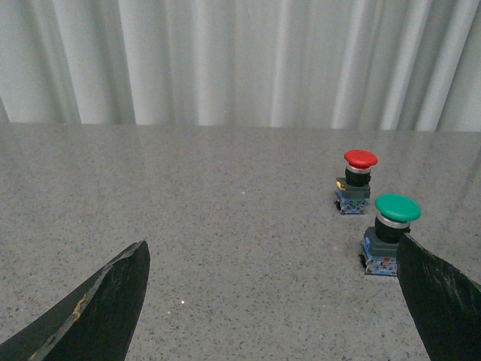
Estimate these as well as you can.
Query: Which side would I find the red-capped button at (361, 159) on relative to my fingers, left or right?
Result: Right.
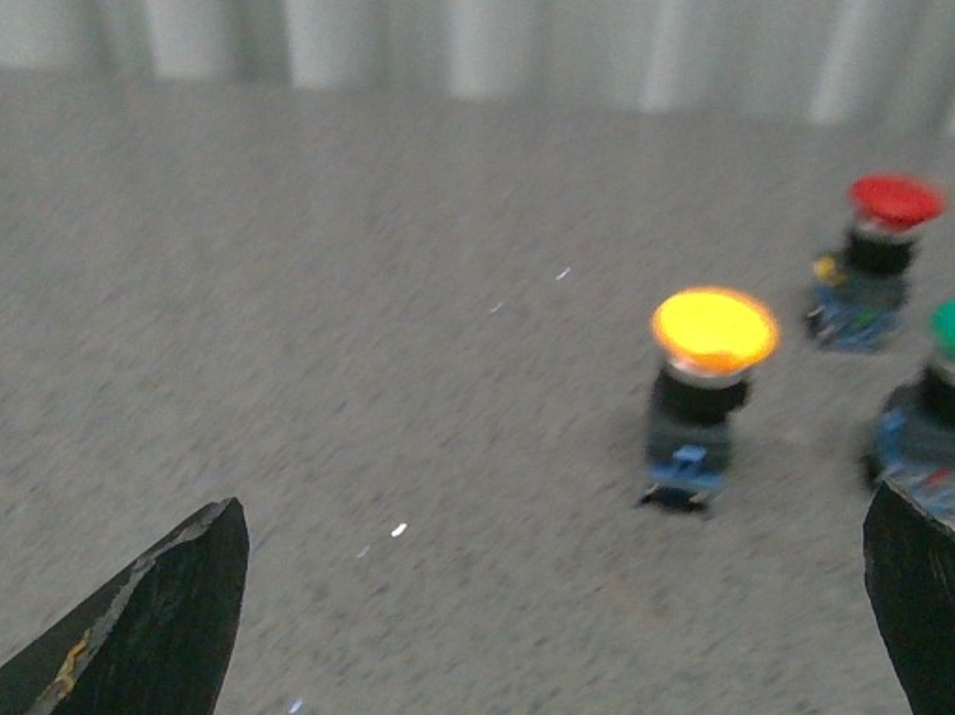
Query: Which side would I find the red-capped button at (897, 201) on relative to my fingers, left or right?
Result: Right.
